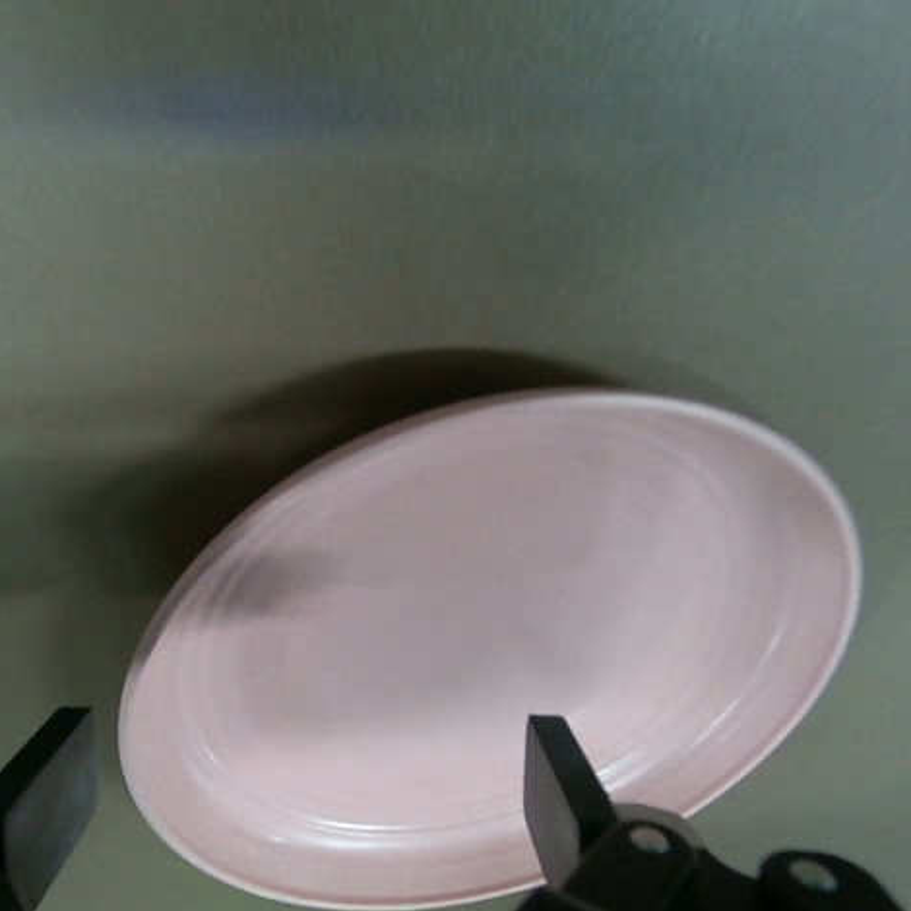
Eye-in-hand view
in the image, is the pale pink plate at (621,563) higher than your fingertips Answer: Yes.
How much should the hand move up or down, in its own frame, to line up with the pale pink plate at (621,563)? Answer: Around 3.4 cm up, I think.
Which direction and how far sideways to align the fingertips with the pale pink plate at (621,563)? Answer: Probably 8.2 cm to the right.
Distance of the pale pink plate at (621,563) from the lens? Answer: It's about 20.4 cm away.
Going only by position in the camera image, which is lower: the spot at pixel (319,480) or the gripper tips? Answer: In the camera image, the gripper tips appear lower than the spot at pixel (319,480).
